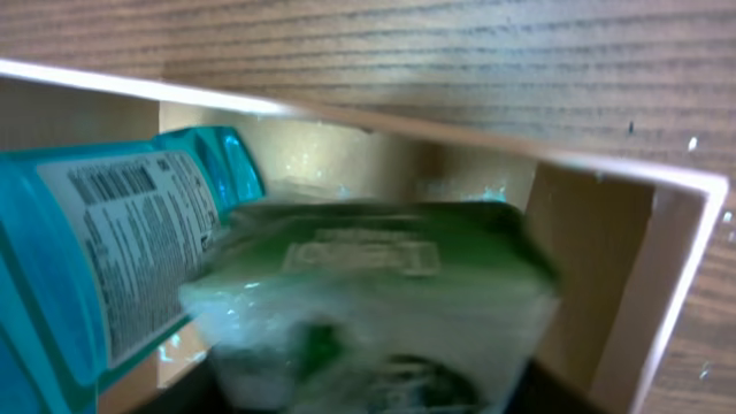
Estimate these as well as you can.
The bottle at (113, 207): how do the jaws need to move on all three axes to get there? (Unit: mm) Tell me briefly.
69 mm left, 29 mm up and 19 mm forward in the gripper frame.
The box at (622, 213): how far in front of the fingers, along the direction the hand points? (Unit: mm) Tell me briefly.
Around 69 mm forward.
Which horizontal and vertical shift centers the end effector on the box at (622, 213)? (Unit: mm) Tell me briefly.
The offset is 108 mm right and 4 mm up.
